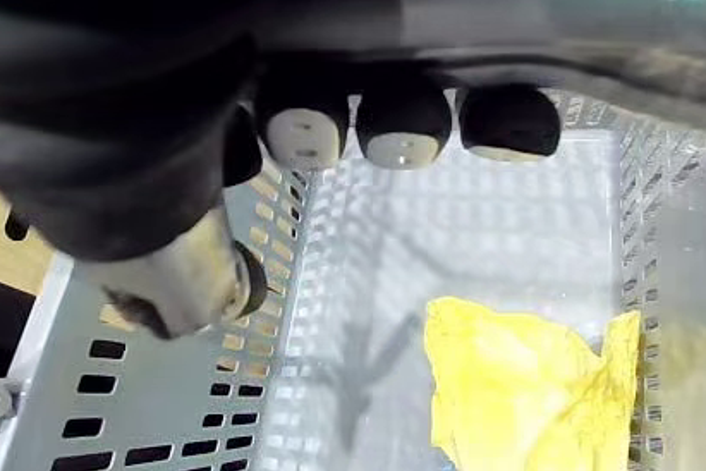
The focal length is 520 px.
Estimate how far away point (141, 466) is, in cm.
23.4
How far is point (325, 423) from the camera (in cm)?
31.3
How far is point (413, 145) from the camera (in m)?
0.091
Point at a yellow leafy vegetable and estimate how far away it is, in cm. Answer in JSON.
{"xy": [531, 418], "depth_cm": 25.0}
